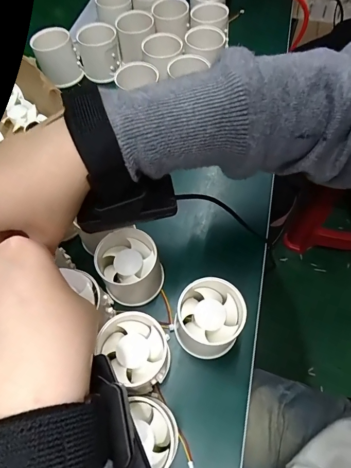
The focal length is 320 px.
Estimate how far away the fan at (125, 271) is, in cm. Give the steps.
Endpoints: (116, 230), (141, 306)
True size ≈ 7.1 cm
Size in the image = √((141 - 116)² + (306 - 230)²) = 80 px
Distance = focal length × true size / size in the image = 320 × 7.1 / 80 = 28.4 cm
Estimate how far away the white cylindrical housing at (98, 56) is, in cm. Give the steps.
Endpoints: (98, 22), (98, 83)
True size ≈ 8.2 cm
Size in the image = 83 - 22 = 61 px
Distance = focal length × true size / size in the image = 320 × 8.2 / 61 = 43.0 cm
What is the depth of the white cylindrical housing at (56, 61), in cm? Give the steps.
Endpoints: (45, 28), (67, 87)
True size ≈ 8.4 cm
Size in the image = √((67 - 45)² + (87 - 28)²) = 63 px
Distance = focal length × true size / size in the image = 320 × 8.4 / 63 = 42.7 cm
